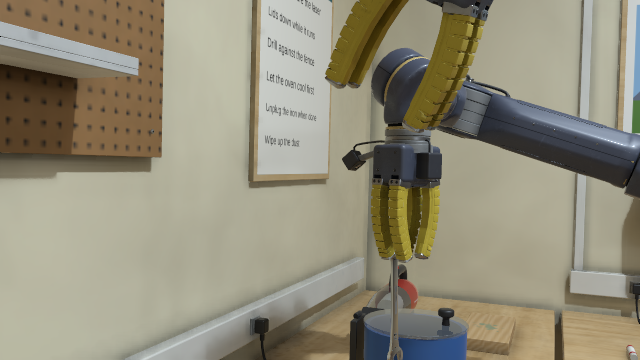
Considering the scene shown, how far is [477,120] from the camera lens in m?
1.090

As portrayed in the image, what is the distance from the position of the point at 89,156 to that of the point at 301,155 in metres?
0.707

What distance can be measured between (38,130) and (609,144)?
883 mm

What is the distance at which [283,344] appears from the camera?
1.411 meters

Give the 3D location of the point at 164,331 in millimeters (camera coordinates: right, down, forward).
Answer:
(-264, 257, 996)

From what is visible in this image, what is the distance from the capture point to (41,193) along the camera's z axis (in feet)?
2.453

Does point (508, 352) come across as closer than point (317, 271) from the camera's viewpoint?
Yes

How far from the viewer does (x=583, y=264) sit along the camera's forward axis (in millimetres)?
1809

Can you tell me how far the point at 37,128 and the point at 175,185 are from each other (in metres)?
0.322

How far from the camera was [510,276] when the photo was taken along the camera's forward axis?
6.200 feet

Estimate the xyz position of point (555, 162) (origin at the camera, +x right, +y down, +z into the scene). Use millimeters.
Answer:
(421, -31, 1049)

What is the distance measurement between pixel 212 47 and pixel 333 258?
0.847m

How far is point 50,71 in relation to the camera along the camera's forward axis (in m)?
0.712

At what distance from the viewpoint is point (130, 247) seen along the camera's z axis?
0.909 metres

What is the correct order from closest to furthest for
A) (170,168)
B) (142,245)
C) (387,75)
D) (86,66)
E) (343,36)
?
(343,36), (86,66), (387,75), (142,245), (170,168)

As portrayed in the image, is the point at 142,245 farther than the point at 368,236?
No

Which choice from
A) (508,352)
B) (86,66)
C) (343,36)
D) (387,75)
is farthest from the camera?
(508,352)

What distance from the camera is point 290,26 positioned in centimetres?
138.7

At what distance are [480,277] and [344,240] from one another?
475 mm

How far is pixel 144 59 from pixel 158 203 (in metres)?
0.235

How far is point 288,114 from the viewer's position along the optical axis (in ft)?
4.571

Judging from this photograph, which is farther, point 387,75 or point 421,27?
point 421,27

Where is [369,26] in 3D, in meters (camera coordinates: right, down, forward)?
(0.044, -0.136, 0.518)
